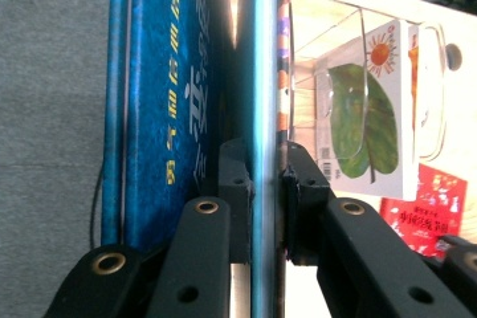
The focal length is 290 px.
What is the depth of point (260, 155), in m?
0.093
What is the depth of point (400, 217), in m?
0.440
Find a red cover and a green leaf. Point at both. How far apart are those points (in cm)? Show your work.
Red cover: at (424, 219), depth ≈ 45.7 cm
Green leaf: at (363, 129), depth ≈ 31.6 cm
Difference in the image plane ≈ 20.8 cm
Depth difference = 45.7 - 31.6 = 14.1 cm
Total distance = √(difference in the image plane² + depth difference²) = √(20.8² + 14.1²) = 25.1 cm
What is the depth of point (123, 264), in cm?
6.0
